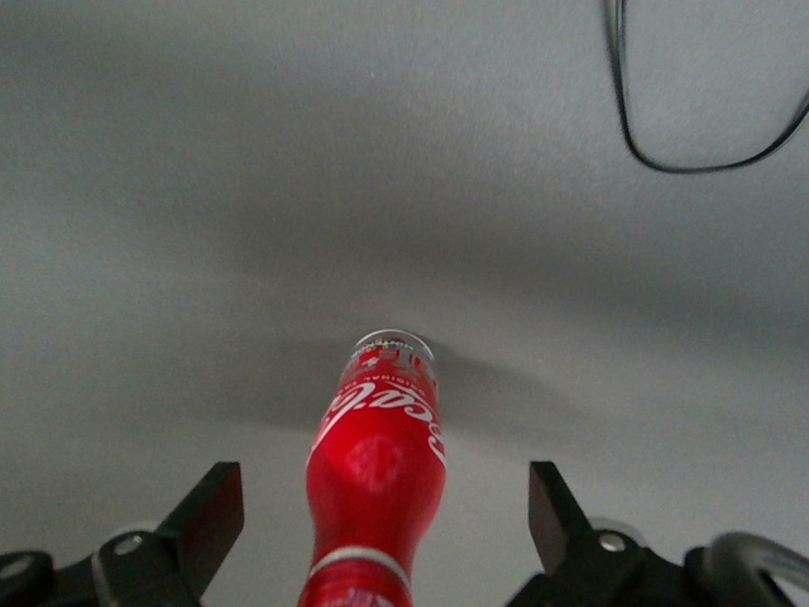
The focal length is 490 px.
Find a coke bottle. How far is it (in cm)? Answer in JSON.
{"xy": [374, 467], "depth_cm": 14.5}
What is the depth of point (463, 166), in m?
0.259
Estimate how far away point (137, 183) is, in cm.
26.2
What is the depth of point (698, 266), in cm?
27.0
